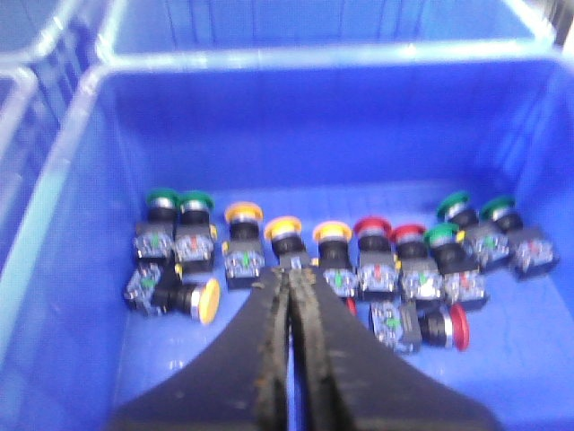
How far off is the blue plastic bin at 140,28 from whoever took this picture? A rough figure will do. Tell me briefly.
Close to 49 cm.

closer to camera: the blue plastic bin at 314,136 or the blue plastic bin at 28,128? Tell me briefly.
The blue plastic bin at 28,128 is closer.

